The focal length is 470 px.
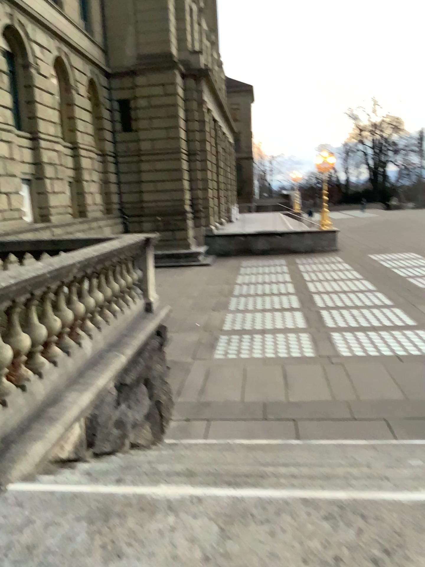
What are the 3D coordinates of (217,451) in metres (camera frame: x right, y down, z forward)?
(0.05, 1.58, 4.26)

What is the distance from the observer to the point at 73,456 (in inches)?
146

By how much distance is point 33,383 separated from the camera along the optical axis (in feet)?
11.7

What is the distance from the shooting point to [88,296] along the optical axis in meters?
4.78

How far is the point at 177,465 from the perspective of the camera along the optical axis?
150 inches

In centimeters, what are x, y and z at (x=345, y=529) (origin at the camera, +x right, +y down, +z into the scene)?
(62, 116, 217)

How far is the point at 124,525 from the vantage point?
2.29 metres

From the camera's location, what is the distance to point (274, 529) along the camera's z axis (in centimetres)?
218

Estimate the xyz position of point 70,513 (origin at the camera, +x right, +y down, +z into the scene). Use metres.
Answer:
(-0.71, 1.20, 2.38)

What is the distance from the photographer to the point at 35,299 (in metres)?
3.67

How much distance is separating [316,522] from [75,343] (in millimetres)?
2864

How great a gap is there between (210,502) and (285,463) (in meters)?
1.64

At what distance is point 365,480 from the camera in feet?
11.1

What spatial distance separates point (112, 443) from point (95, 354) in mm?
868

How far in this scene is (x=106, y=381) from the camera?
14.5 feet
